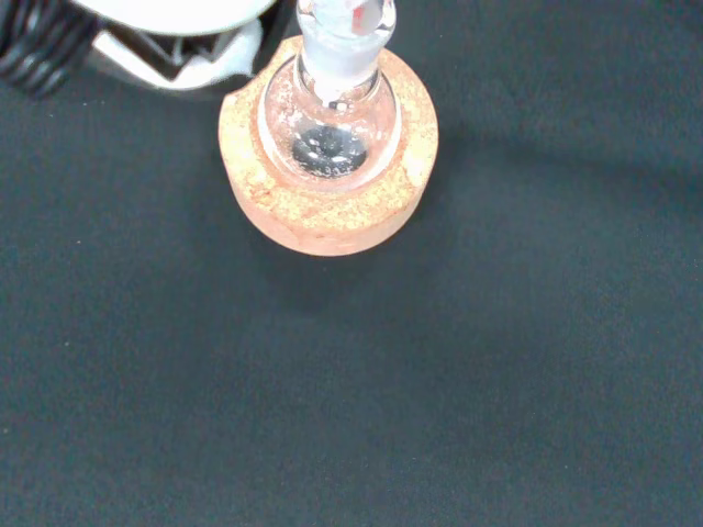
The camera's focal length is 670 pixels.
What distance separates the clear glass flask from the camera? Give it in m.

0.216m

